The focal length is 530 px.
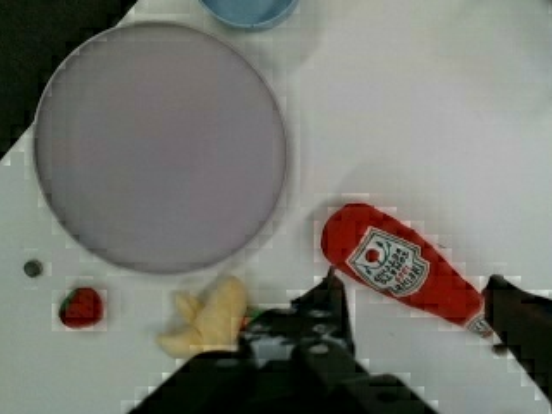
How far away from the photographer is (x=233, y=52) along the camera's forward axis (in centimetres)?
54.5

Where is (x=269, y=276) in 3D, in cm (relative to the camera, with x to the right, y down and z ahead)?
(-0.6, 7.2, 54.6)

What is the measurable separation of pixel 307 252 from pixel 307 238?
0.01m

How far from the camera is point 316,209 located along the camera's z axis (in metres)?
0.55

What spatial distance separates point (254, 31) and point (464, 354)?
393 millimetres

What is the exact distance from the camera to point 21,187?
1.860 feet

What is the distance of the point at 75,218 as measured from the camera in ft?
1.76

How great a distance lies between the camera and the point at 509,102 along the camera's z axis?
53.4 cm

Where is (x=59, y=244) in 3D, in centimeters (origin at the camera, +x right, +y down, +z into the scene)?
(-22.0, 3.8, 56.2)

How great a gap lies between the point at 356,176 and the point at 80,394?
1.164ft

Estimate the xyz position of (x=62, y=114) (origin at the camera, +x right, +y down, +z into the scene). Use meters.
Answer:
(-0.202, -0.088, 0.524)

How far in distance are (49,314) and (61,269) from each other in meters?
0.05

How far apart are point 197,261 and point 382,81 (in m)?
0.27

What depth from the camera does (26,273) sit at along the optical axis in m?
0.56

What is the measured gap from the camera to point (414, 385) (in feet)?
1.74

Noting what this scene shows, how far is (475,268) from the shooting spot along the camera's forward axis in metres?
0.53

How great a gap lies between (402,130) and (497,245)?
0.501 feet

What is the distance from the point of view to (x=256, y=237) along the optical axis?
0.55 meters
